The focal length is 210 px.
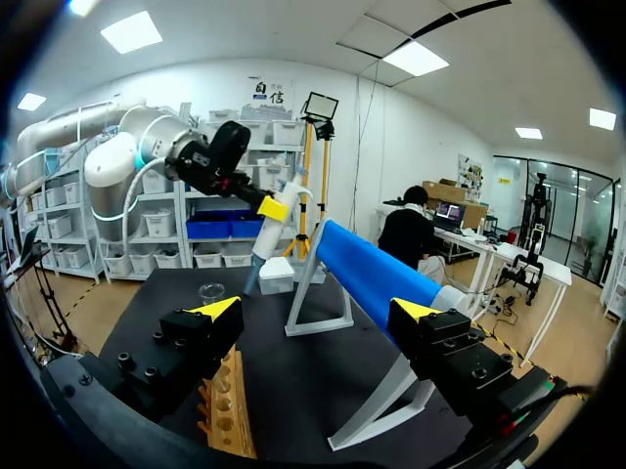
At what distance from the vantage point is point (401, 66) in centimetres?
179.0

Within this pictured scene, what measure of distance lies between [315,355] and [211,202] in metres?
2.23

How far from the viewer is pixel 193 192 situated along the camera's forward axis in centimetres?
159.3

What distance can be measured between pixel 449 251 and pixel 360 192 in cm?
164.3

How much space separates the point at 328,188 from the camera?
8.299ft

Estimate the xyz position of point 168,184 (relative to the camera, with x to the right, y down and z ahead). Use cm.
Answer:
(-143.6, -42.6, 158.9)

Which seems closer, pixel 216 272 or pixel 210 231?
pixel 216 272

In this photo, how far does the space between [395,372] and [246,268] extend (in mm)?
688

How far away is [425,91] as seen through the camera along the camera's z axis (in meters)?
2.32

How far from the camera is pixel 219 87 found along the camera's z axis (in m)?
1.79

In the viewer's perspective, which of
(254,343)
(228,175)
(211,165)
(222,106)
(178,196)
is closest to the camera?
(211,165)

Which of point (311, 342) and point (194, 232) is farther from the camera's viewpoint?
point (194, 232)

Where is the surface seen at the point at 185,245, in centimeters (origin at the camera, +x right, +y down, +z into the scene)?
(-124.5, 16.6, 166.1)

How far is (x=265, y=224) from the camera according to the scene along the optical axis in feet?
0.97

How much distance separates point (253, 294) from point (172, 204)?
200.5 centimetres

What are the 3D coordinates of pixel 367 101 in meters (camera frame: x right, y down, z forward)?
(0.695, -1.767, 2.419)

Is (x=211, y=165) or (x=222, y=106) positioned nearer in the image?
(x=211, y=165)

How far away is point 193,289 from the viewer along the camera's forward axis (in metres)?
0.55

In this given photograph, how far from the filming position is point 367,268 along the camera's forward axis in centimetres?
23.1

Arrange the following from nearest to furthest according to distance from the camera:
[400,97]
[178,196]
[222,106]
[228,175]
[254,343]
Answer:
1. [228,175]
2. [254,343]
3. [178,196]
4. [222,106]
5. [400,97]

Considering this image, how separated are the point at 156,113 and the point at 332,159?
2.38 metres

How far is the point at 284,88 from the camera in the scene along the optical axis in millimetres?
2052

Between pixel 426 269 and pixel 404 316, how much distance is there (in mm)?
1664
